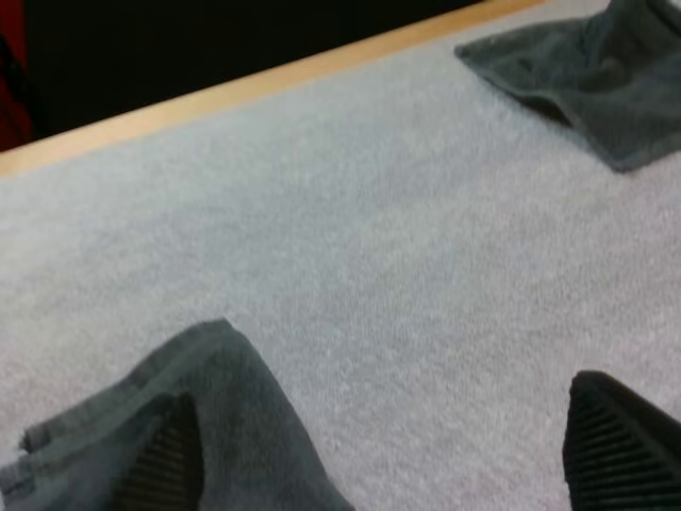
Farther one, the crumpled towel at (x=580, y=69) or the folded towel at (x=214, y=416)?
crumpled towel

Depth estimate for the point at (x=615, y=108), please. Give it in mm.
502

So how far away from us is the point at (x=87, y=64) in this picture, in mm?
1041

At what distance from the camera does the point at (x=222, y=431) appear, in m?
0.317

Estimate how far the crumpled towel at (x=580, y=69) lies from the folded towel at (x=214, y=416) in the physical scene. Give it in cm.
42.9

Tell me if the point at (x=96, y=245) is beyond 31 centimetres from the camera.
Yes

